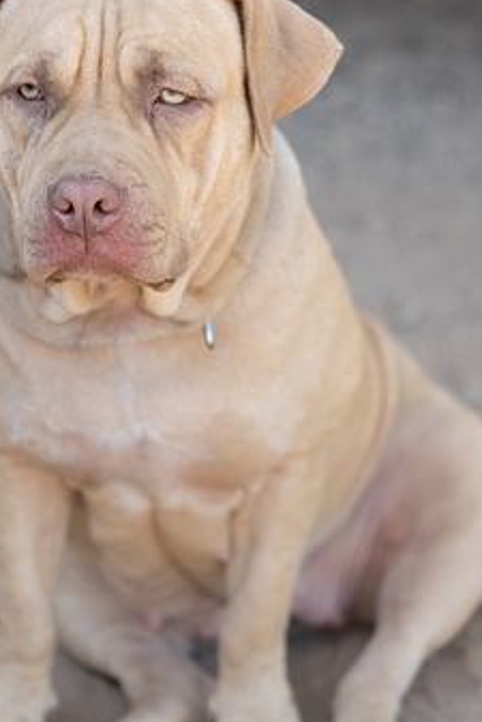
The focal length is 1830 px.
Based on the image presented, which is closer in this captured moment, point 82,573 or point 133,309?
point 133,309

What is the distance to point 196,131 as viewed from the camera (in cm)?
339

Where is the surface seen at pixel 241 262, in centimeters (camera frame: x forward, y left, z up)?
(367, 0, 20)

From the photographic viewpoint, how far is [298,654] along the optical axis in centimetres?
462

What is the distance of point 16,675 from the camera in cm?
403

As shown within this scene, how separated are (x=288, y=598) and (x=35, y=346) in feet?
2.70

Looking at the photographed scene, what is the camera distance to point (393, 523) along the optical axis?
4571 mm

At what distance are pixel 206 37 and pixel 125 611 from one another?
5.20 feet

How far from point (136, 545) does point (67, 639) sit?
0.45m

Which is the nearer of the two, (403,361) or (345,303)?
(345,303)

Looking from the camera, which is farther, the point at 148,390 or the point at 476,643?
the point at 476,643

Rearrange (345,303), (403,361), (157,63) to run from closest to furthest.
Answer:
1. (157,63)
2. (345,303)
3. (403,361)

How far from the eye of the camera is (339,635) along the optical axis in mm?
4675

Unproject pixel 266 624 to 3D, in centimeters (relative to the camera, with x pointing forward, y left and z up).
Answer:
(398, -6, -57)

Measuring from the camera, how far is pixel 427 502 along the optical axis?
4.49 m

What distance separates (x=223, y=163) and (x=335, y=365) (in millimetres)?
622

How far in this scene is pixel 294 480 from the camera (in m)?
3.89

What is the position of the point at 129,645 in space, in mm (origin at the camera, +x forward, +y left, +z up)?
(4333, 262, -669)

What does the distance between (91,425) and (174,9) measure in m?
0.86

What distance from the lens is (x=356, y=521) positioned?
15.1 feet

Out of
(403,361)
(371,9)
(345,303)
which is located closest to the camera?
(345,303)

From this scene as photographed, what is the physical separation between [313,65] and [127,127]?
45cm

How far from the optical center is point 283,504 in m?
3.90
